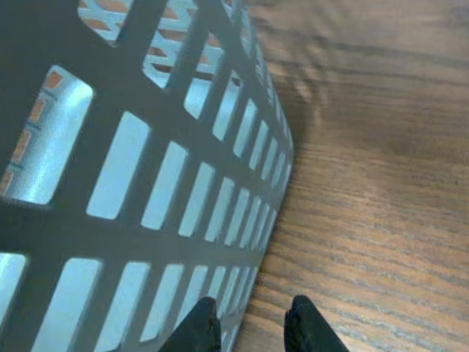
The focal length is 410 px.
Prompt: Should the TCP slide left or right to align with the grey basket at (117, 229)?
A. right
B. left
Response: B.

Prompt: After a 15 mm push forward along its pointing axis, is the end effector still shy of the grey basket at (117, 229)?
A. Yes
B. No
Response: A.

